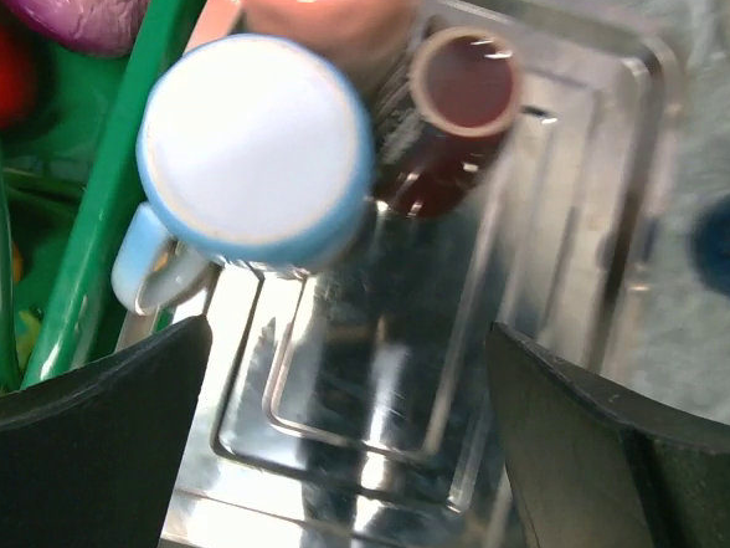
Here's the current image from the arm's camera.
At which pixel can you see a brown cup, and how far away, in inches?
(459, 111), 7 inches
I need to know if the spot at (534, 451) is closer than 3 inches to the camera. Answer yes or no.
No
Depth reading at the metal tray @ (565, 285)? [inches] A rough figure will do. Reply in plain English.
I'd say 10 inches.
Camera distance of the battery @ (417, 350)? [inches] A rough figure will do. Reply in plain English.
No battery in view, so I can't say.
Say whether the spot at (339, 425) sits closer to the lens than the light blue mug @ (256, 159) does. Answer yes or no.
No
